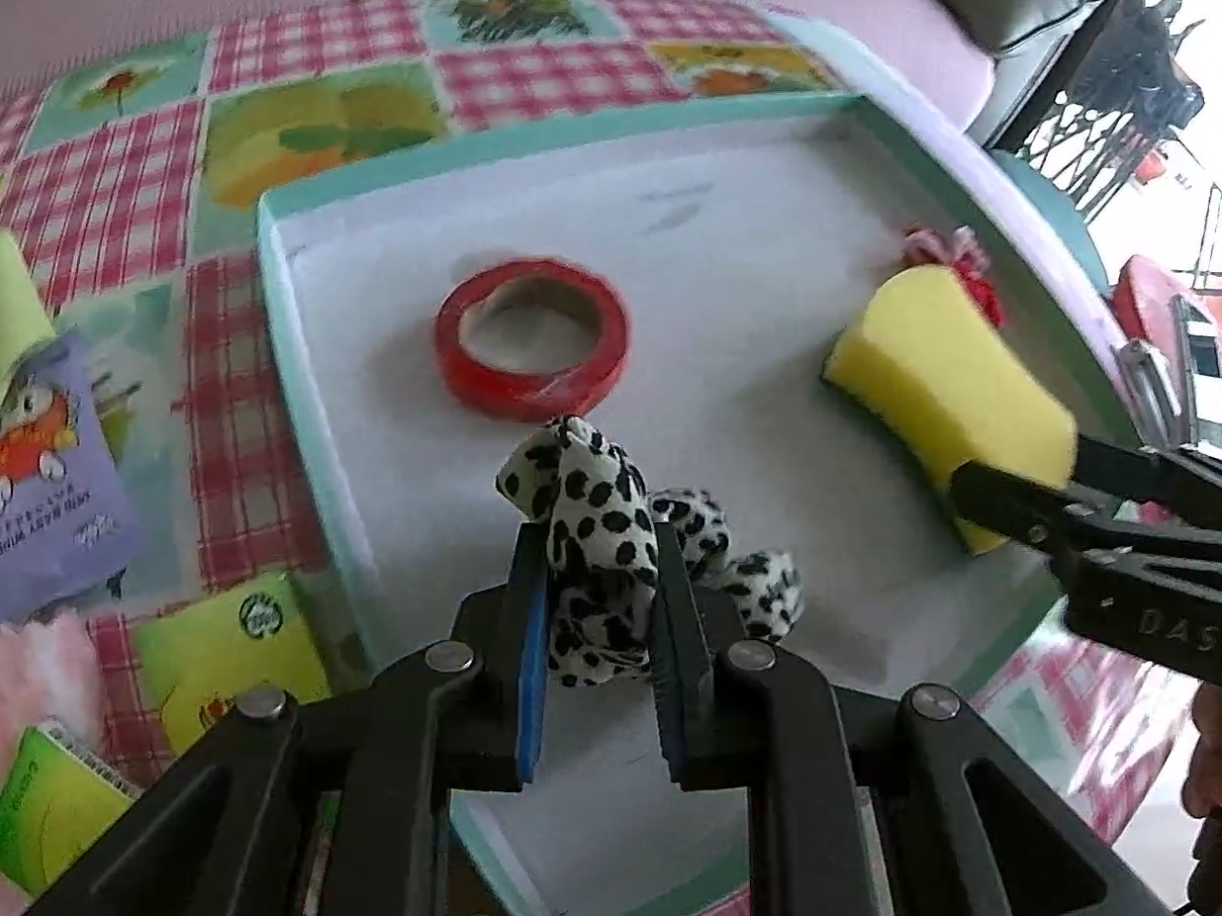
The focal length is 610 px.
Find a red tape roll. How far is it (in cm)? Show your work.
Location: (517, 396)
Edges: (439, 361), (626, 320)
Apparent size = √((626 - 439)² + (361 - 320)²) = 191 px
Physical size ≈ 5.7 cm
Distance from the camera = focal length × physical size / apparent size = 610 × 5.7 / 191 = 18.2 cm
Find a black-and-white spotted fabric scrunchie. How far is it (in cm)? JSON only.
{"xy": [572, 481], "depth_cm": 11.3}
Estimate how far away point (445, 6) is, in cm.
31.2
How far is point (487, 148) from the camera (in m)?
0.206
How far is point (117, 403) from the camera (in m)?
0.157
